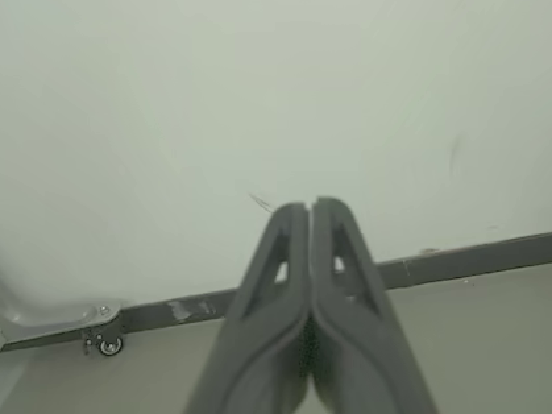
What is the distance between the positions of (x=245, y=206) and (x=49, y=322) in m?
0.384

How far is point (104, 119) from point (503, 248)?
543 mm

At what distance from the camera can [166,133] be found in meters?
0.868

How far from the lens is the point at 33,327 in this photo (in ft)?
3.371

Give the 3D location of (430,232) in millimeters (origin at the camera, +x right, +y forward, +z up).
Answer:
(200, 858, -33)

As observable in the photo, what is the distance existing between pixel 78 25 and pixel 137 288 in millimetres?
399

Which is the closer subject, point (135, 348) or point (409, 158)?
point (409, 158)

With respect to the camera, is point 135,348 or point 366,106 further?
point 135,348

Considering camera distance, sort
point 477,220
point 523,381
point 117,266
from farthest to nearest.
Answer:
point 117,266, point 477,220, point 523,381

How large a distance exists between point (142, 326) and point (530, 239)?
1.950ft

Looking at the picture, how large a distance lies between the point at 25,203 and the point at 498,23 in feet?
2.257

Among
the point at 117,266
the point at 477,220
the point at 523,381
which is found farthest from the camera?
the point at 117,266

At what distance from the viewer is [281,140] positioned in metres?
0.835

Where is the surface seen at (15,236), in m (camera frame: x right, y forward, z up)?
(-0.402, 1.016, -0.045)

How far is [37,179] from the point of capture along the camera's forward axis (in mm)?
951

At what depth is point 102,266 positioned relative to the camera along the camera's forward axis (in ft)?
3.320

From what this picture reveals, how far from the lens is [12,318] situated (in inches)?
40.82

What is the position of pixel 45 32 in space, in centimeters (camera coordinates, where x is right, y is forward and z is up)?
(-28.5, 83.1, 21.5)

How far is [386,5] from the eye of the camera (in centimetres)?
72.4

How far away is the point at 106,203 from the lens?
3.101 ft

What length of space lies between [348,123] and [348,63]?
0.238 feet

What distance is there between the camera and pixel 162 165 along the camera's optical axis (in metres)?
0.893

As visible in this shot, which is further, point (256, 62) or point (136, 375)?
point (136, 375)
